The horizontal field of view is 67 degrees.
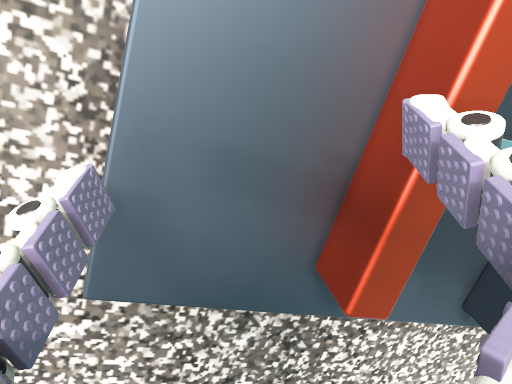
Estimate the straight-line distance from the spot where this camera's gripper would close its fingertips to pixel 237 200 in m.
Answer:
0.072

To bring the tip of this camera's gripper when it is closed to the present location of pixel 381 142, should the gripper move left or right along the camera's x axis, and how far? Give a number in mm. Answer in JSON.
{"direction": "right", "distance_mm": 71}

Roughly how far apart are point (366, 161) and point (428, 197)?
0.041 metres

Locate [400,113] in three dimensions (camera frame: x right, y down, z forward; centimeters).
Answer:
(7.4, -4.0, 19.8)

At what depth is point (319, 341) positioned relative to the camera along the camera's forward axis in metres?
0.324

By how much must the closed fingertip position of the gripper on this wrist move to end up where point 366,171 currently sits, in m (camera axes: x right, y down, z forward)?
(0.065, 0.002, 0.067)

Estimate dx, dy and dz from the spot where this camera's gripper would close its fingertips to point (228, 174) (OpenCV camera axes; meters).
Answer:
(-0.012, 0.004, 0.062)

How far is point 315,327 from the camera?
12.43 inches

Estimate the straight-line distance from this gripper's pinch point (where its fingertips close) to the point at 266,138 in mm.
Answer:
61

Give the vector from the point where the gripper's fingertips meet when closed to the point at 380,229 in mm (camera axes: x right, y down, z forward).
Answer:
(66, 32, 48)

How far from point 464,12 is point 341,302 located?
6.08 inches

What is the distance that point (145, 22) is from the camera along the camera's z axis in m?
0.170

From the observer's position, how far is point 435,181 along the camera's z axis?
128 mm

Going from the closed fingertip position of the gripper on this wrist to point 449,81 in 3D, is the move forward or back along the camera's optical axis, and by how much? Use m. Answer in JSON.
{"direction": "forward", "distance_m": 0.022}

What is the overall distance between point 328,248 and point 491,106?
0.115 meters

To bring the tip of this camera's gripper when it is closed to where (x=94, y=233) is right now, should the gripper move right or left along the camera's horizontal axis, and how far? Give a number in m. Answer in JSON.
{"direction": "left", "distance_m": 0.056}

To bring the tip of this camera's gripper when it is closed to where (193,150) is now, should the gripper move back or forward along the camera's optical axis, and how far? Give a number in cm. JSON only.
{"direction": "forward", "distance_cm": 5.1}

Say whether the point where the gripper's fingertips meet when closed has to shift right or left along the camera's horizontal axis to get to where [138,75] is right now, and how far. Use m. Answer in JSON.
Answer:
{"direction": "left", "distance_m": 0.051}

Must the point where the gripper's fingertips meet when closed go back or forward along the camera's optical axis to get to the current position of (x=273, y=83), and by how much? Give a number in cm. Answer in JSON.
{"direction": "forward", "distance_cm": 4.6}

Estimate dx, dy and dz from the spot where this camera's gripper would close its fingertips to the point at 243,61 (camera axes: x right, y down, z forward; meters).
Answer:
(-0.003, -0.050, 0.038)
